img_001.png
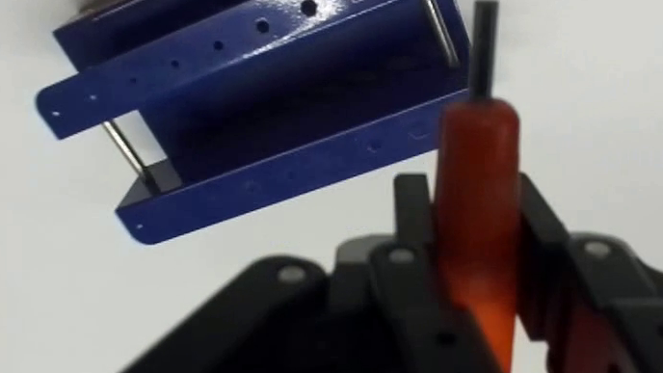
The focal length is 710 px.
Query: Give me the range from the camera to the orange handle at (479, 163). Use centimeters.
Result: Measured from the camera, the orange handle at (479, 163) is 14.1cm away.
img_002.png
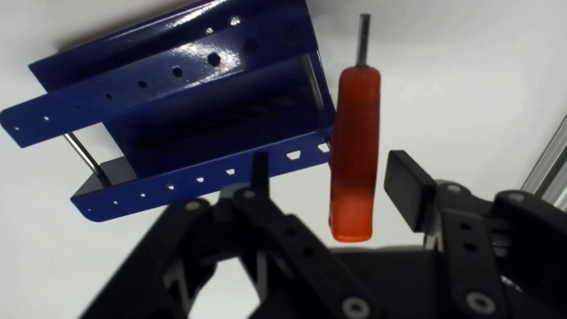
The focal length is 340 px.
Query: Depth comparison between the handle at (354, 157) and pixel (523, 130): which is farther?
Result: In this photo, of the handle at (354, 157) and pixel (523, 130), the more distant one is pixel (523, 130).
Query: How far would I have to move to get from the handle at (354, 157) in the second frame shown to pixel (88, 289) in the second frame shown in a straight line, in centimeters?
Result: The real-world distance between the handle at (354, 157) in the second frame shown and pixel (88, 289) in the second frame shown is approximately 39.9cm.
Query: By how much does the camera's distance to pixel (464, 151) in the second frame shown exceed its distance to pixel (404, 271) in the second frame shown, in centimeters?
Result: The camera's distance to pixel (464, 151) in the second frame shown is greater than its distance to pixel (404, 271) in the second frame shown by 20.2cm.
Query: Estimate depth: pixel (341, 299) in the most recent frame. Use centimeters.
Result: Pixel (341, 299) in the most recent frame is at a depth of 6.7cm.
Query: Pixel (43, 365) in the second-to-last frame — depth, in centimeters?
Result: The camera sees pixel (43, 365) in the second-to-last frame at a depth of 53.3cm.
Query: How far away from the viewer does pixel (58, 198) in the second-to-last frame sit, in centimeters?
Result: The distance between the lens and pixel (58, 198) in the second-to-last frame is 46.4cm.
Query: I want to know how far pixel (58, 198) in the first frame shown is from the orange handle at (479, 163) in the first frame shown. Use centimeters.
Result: The distance from pixel (58, 198) in the first frame shown to the orange handle at (479, 163) in the first frame shown is 38.3cm.
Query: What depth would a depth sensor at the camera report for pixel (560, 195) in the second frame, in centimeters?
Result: From the lens, pixel (560, 195) in the second frame is about 28.0cm away.
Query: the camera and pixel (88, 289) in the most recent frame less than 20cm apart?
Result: no
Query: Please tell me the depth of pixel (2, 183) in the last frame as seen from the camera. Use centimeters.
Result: The range from the camera to pixel (2, 183) in the last frame is 33.7cm.
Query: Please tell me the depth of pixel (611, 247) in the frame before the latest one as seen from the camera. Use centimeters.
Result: Along the camera's viewing axis, pixel (611, 247) in the frame before the latest one is 13.3cm out.
